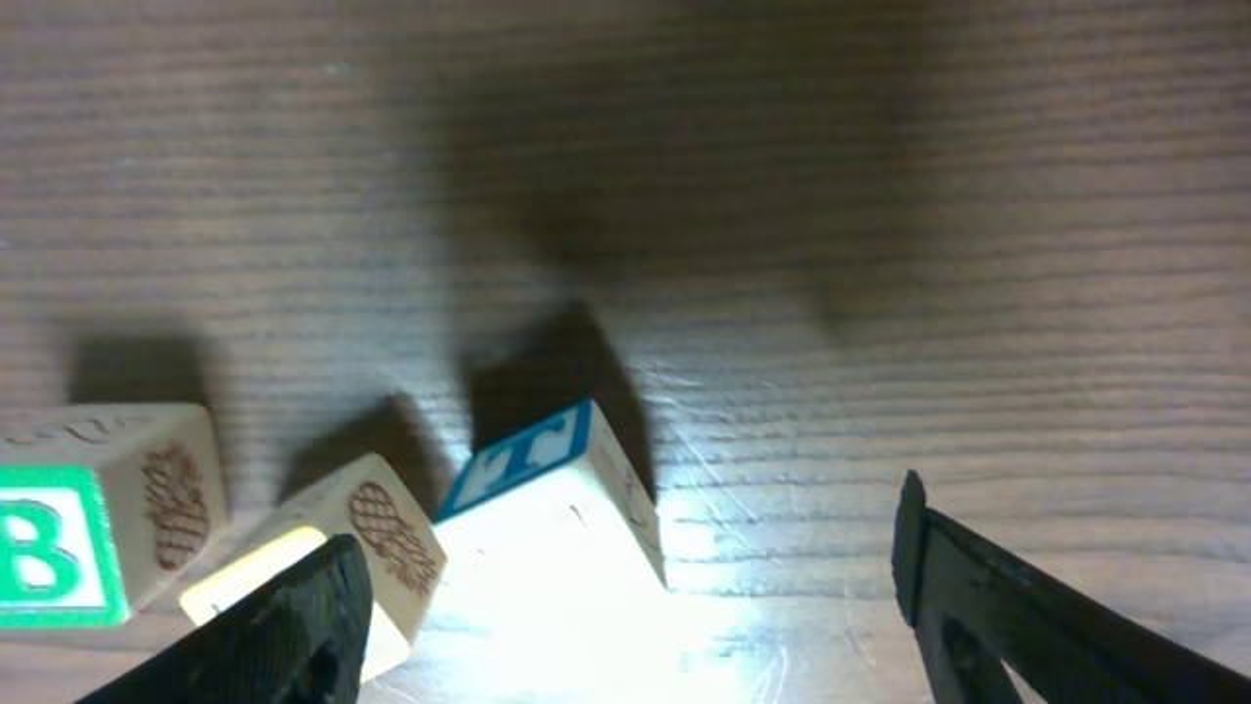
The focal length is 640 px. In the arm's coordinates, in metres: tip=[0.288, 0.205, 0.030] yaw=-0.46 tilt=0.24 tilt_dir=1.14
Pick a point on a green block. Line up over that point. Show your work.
Green block: pixel (63, 593)
Where the gripper would land: (618, 548)
Gap right in the image ≈ -0.094 m
Gap up in the image ≈ -0.009 m
Image right, in the arm's axes = (cos(yaw), sin(yaw)) = (cos(-0.46), sin(-0.46)) = (0.896, -0.444)
Image up, in the arm's axes = (-sin(yaw), cos(yaw)) = (0.444, 0.896)
Move = gap right × image right + gap up × image up = -0.094 × (0.896, -0.444) + (-0.009) × (0.444, 0.896) = (-0.088, 0.034) m
Goal = tip + move = (0.288, 0.205) + (-0.088, 0.034) = (0.200, 0.239) m
Distance to move = √((-0.088)² + 0.034²) = 0.094 m
Already lined up (within 0.02 m)? 0.094 ≥ 0.02, so no
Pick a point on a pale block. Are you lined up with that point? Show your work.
Pale block: pixel (110, 468)
Where the gripper would land: (618, 548)
Gap right in the image ≈ -0.084 m
Gap up in the image ≈ 0.012 m
Image right, in the arm's axes = (cos(yaw), sin(yaw)) = (cos(-0.46), sin(-0.46)) = (0.896, -0.444)
Image up, in the arm's axes = (-sin(yaw), cos(yaw)) = (0.444, 0.896)
Move = gap right × image right + gap up × image up = -0.084 × (0.896, -0.444) + 0.012 × (0.444, 0.896) = (-0.070, 0.048) m
Goal = tip + move = (0.288, 0.205) + (-0.070, 0.048) = (0.218, 0.253) m
Distance to move = √((-0.070)² + 0.048²) = 0.085 m
Lined up (within 0.02 m)? 0.085 ≥ 0.02, so no
